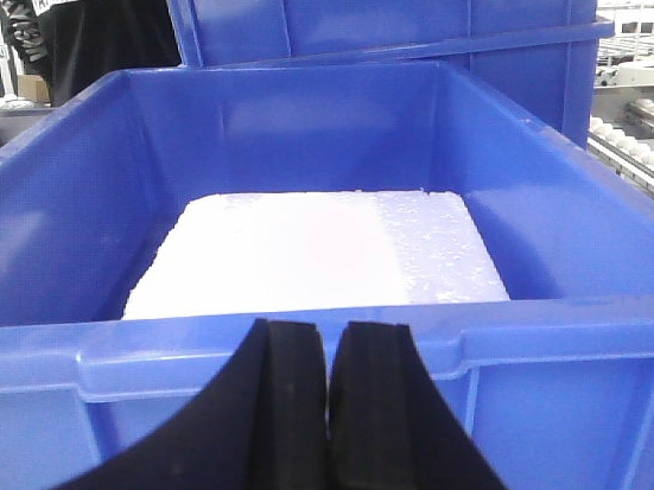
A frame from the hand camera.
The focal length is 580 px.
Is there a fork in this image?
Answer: no
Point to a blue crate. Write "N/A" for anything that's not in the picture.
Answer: column 404, row 328
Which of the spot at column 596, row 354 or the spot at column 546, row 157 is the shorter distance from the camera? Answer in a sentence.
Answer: The spot at column 596, row 354 is closer.
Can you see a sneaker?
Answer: no
